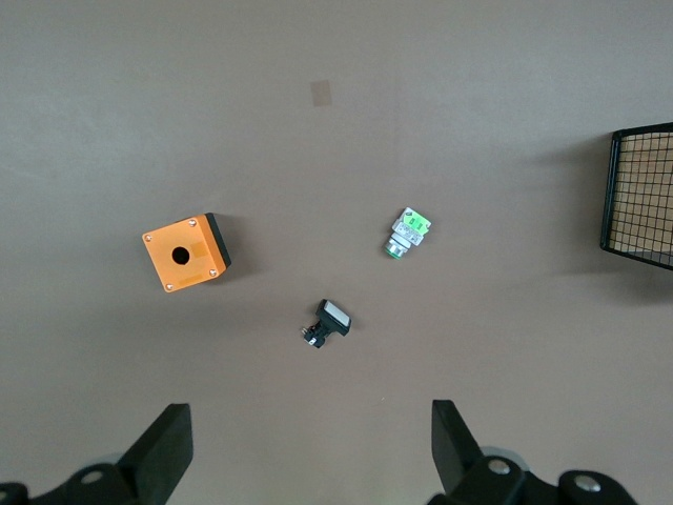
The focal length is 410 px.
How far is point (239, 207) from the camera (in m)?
0.537
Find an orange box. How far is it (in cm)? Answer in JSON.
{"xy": [187, 251], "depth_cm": 48.9}
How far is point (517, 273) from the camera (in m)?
0.561
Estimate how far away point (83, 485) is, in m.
0.100
